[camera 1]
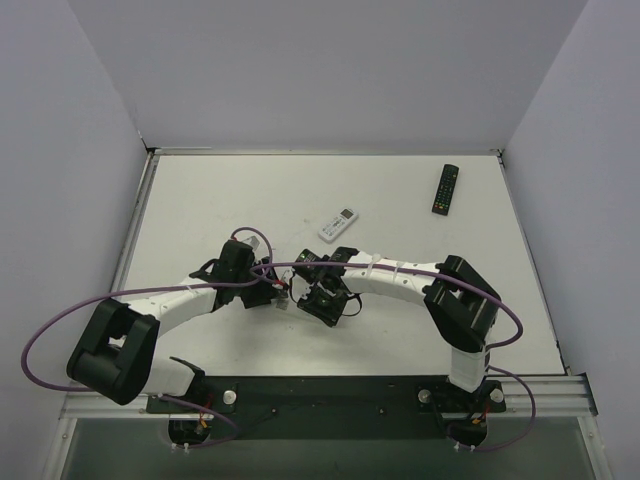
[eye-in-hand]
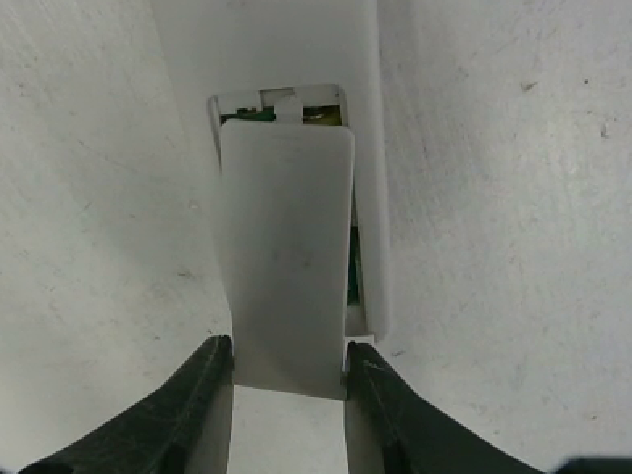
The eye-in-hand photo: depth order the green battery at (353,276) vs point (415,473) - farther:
the green battery at (353,276)
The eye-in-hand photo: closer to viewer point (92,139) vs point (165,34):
point (165,34)
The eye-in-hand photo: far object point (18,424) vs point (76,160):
point (18,424)
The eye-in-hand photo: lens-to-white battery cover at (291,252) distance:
4.8 inches
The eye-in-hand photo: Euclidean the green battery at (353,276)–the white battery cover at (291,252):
0.6 inches
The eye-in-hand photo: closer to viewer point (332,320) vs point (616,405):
point (332,320)
